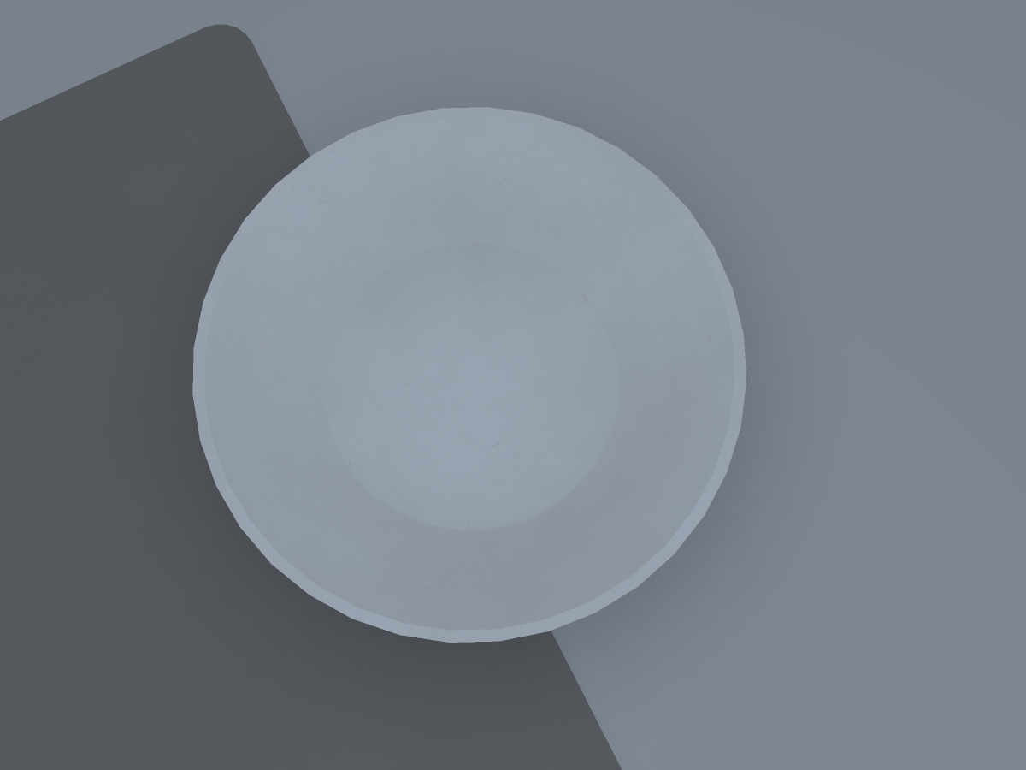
Prompt: depth of the plate near [469, 375]
Roughly is fine.
Response: Maybe 18 inches.

Prompt: How far away from the viewer does point [504, 517] sit? Roughly is fine.
Response: I'd estimate 18 inches.

Prompt: Point [559, 156] is how far from the camera? Roughly is fine.
Response: Roughly 18 inches from the viewpoint.

Prompt: what is distance of point [447, 387] to the camera
Roughly is fine.
Response: The camera is 18 inches from point [447, 387].

Prompt: How far do you reckon point [559, 156] is from point [492, 406]? Roughly is fine.
Response: Roughly 3 inches.

Prompt: From where this photo was taken, how far away is point [492, 406]? Roughly is fine.
Response: It's roughly 18 inches from the lens.

Prompt: In this photo, does point [681, 244] lie less than 9 inches from the point the shot was taken from?
Response: No.

